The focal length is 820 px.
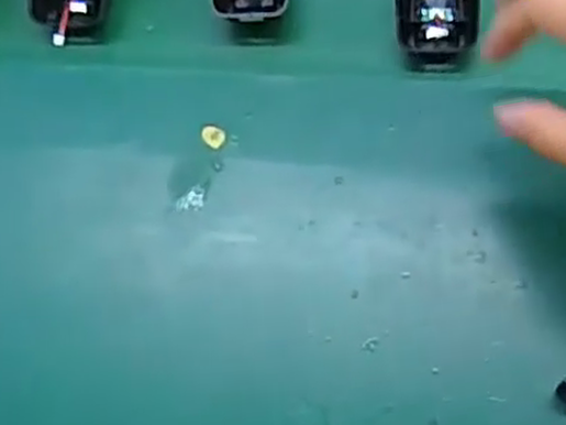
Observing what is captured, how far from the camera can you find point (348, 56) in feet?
1.48

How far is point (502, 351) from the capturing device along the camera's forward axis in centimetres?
36.5

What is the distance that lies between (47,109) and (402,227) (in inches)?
8.08

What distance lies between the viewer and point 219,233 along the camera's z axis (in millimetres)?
408

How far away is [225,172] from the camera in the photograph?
0.42 m

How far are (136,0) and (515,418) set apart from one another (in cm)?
31.0

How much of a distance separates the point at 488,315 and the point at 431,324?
0.088 feet

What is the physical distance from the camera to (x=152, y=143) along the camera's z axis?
43.4 cm

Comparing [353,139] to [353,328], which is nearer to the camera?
[353,328]

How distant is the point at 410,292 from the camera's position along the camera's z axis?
0.38 meters

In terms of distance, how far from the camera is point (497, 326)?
0.37m

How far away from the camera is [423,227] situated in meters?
0.39

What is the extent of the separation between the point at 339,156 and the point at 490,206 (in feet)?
0.27

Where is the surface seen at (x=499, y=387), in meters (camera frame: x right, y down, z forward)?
(0.097, 0.078, 0.361)

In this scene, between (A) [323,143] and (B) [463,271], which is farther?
(A) [323,143]

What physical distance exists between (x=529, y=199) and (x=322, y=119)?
0.377ft

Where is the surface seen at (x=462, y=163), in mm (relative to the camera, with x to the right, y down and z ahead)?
(90, -24, 402)

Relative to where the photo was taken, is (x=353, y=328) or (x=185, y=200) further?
(x=185, y=200)

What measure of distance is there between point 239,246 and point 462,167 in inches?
4.61

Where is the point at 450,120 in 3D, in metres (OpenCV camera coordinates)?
(0.086, -0.047, 0.414)

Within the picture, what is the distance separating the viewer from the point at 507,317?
0.37m
